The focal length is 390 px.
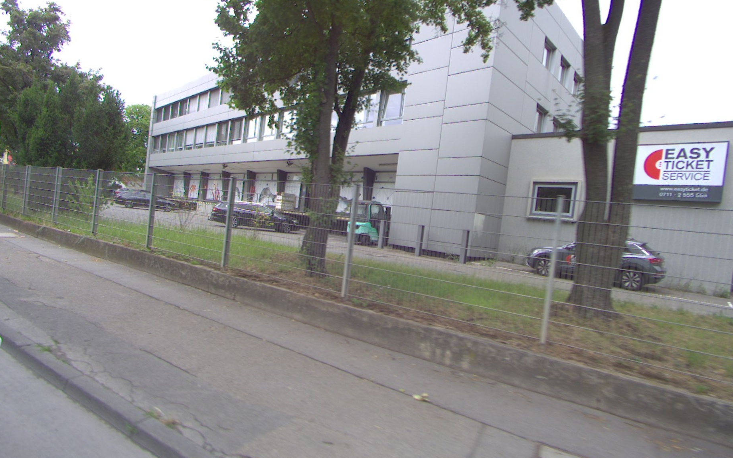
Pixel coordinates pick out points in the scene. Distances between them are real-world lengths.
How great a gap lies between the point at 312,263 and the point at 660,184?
537 inches

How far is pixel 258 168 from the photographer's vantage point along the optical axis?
3239 cm

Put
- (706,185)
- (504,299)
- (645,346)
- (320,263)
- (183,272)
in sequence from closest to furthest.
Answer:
(645,346) < (504,299) < (320,263) < (183,272) < (706,185)

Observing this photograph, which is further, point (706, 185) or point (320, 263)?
point (706, 185)

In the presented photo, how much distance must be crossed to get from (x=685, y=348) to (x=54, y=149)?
16365 millimetres

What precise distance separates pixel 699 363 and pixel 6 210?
61.9ft

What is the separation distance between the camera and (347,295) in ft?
17.4

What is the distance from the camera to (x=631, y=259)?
12.2m

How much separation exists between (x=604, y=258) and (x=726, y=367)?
1.49 metres

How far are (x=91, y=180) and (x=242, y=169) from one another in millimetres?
23740

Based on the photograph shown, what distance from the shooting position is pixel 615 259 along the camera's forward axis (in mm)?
4934

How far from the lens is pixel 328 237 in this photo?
6.38m

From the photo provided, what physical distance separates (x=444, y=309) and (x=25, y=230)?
12.7 meters

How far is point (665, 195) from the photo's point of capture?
44.6 feet

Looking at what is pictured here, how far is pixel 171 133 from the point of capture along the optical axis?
141 ft

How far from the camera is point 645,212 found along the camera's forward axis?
46.1ft

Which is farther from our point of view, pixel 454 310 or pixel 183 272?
pixel 183 272

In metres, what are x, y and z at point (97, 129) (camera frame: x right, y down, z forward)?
(-8.93, -3.17, 13.28)

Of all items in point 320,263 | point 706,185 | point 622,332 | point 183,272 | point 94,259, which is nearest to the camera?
point 622,332

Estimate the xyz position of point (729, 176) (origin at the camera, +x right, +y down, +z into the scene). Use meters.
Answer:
(11.74, -1.64, 12.65)

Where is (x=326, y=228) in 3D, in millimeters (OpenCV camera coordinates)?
(-618, -14, 6158)

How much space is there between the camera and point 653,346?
390 centimetres

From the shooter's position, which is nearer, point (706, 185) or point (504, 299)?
point (504, 299)
